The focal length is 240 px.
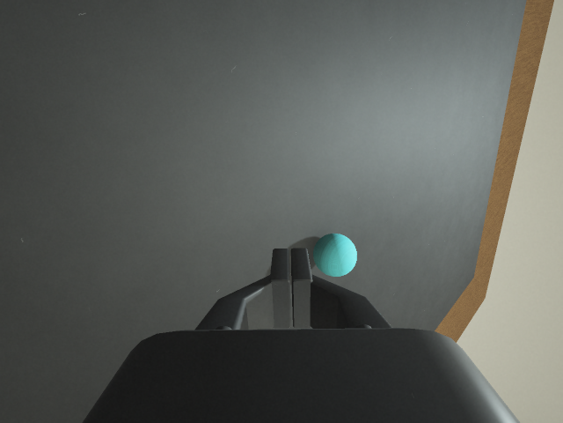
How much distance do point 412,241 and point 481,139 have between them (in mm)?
357

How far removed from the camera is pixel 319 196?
31.1 cm

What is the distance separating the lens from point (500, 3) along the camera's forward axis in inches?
18.90

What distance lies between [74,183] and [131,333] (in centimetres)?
13.8

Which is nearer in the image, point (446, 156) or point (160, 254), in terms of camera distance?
point (160, 254)

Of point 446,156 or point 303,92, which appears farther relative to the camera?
point 446,156

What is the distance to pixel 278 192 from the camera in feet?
0.883

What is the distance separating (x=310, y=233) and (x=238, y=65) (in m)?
0.209

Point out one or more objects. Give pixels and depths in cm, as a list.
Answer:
- ball (334, 255): 28.7 cm

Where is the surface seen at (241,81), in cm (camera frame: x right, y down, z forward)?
(-3.6, -11.8, 21.3)

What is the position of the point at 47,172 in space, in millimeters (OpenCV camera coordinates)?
(-153, -26, 155)

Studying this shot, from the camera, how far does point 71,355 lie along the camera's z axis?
0.620 ft

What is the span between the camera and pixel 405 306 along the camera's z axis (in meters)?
0.592

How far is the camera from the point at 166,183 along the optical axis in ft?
0.650

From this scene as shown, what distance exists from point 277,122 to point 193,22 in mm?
105

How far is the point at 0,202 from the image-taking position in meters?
0.146

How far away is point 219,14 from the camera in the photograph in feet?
0.623

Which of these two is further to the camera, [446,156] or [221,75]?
[446,156]
